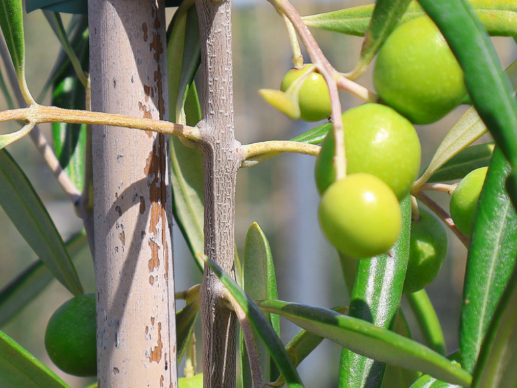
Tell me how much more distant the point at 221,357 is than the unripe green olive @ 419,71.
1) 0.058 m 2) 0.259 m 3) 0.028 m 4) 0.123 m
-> 1)
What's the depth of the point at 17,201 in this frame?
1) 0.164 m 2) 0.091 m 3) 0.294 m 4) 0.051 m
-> 3)
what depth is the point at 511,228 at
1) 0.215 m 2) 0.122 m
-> 1)
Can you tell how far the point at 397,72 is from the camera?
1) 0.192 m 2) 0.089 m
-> 1)
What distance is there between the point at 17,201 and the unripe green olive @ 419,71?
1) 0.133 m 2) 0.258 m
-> 1)
